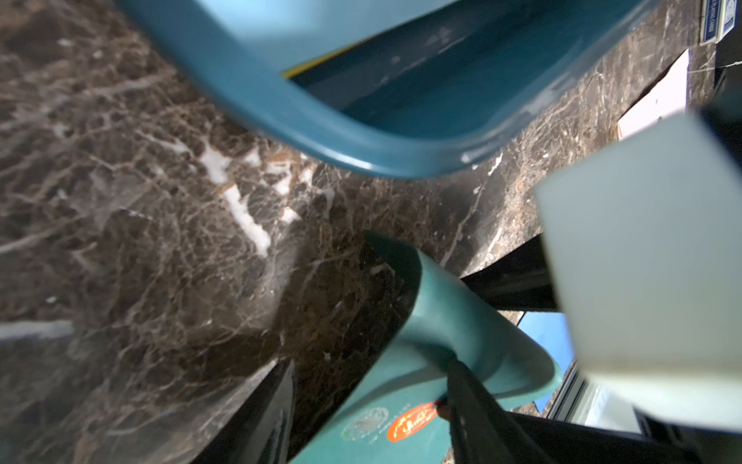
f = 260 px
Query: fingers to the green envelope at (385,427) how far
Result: 3.0 cm, roughly.
